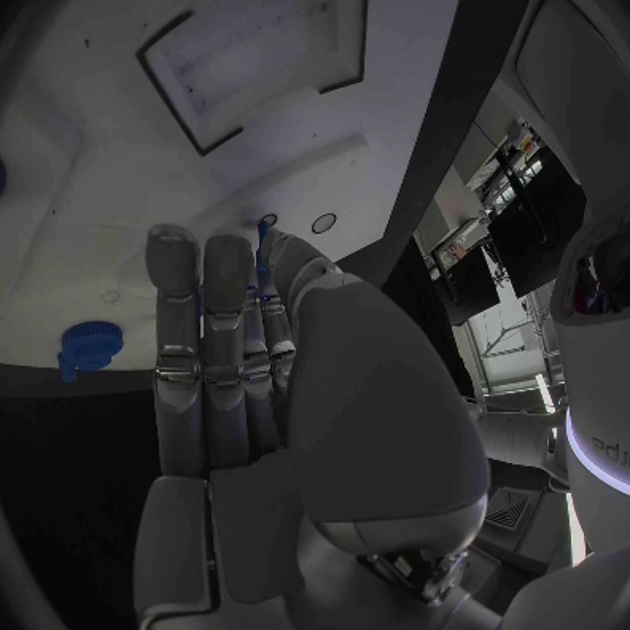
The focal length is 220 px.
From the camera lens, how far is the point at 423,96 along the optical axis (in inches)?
3.87

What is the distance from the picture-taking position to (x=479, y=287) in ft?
4.051

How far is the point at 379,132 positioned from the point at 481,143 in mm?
1061

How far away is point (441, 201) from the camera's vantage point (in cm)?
118.2

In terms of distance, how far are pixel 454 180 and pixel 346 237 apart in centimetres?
152.9

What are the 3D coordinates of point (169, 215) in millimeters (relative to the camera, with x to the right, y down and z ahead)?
(-79, -43, 96)

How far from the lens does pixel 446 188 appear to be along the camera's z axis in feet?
3.916

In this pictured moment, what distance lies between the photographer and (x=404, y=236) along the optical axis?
1.043 feet

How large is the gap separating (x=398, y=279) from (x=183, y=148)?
146.5 cm

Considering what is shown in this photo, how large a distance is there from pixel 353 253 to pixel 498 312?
352.5 cm

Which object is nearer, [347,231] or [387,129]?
[387,129]

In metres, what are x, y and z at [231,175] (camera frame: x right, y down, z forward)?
(-0.044, -0.059, 0.099)

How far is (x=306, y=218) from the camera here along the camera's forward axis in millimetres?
155

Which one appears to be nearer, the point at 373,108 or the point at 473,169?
the point at 373,108

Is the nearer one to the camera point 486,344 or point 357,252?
point 357,252

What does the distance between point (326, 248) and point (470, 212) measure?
1534 mm

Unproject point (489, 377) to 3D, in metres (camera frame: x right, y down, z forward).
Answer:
(3.137, 0.900, 3.036)

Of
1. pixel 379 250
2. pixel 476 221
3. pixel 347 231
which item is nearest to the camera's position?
pixel 347 231

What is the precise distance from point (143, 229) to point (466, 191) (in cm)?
174.8

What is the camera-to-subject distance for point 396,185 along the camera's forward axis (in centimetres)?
17.9

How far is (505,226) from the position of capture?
31.59 inches

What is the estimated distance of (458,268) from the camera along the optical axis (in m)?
1.386

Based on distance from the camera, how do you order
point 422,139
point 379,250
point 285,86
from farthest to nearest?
1. point 379,250
2. point 422,139
3. point 285,86
